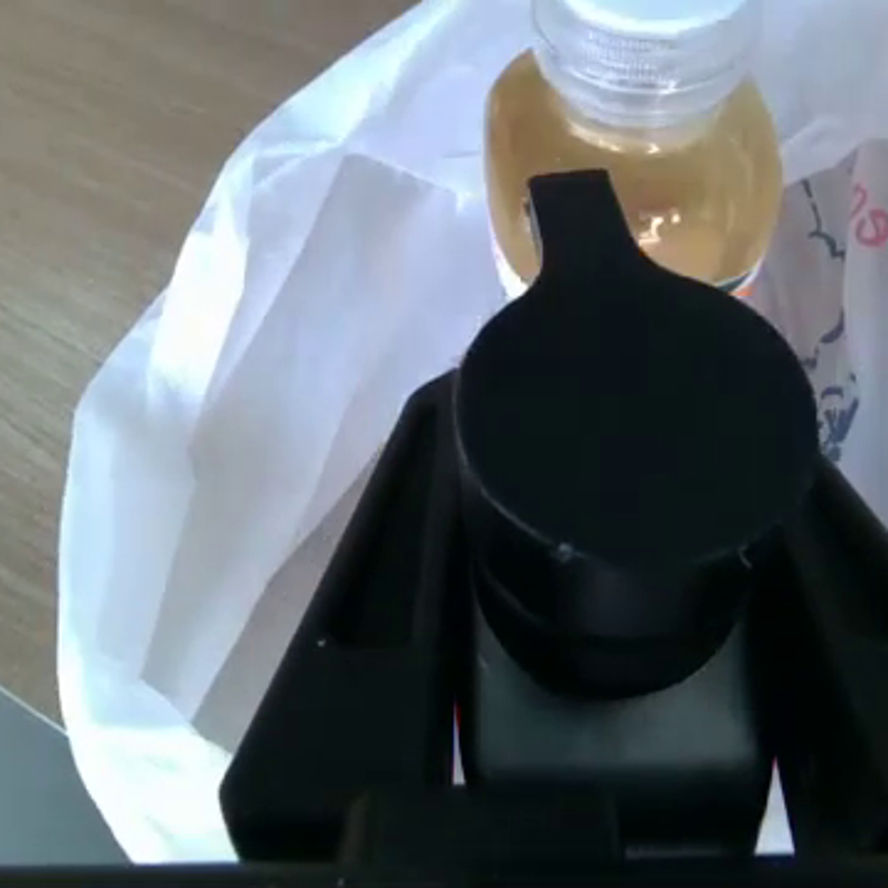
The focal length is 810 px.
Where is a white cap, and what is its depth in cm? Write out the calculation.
Pixel: (645, 60)
Edge pixels: (541, 62), (748, 62)
Size in pixels = 748 - 541 = 207 px
True size ≈ 3.7 cm
Depth = focal length × true size / size in pixels = 810 × 3.7 / 207 = 14.5 cm
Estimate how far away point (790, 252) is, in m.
0.289
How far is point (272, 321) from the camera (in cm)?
26.7
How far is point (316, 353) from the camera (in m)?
0.275
